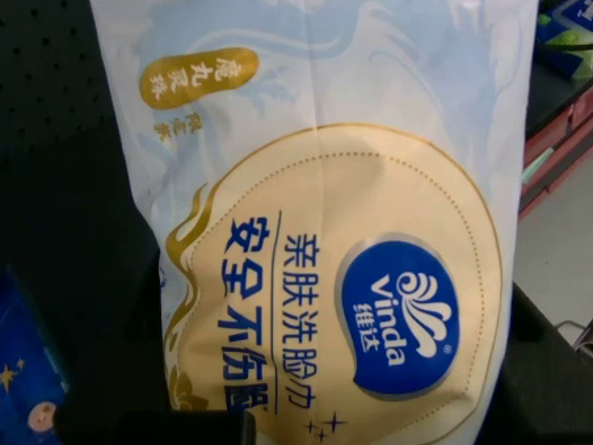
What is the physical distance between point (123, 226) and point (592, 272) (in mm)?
1669

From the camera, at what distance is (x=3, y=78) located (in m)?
0.349

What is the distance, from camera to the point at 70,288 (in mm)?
345

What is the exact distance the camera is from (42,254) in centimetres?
35.7

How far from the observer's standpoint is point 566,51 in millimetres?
594

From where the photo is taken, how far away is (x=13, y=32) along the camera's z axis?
332 millimetres

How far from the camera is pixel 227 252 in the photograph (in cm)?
7.4

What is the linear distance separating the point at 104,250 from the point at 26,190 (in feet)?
0.320

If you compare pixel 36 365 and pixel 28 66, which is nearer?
pixel 36 365

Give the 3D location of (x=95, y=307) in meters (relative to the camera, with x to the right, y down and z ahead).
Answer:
(-0.162, 0.069, 0.339)

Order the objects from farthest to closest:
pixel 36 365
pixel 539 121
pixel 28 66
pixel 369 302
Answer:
pixel 539 121
pixel 28 66
pixel 36 365
pixel 369 302

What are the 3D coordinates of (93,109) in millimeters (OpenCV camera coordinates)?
(-203, -112, 424)

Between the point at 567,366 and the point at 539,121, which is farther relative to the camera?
the point at 539,121

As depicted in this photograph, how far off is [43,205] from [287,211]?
0.382 m

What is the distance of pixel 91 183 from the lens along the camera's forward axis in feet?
1.315

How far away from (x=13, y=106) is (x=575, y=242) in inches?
69.49

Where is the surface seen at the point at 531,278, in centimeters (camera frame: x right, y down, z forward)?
(79.3, 19.2, 148.0)

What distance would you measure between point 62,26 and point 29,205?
0.513ft

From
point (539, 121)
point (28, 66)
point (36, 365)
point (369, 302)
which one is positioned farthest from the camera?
point (539, 121)

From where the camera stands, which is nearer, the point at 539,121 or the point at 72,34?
the point at 72,34

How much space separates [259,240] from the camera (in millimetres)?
74

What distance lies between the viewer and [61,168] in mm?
405

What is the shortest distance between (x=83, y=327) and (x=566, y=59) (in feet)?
2.216
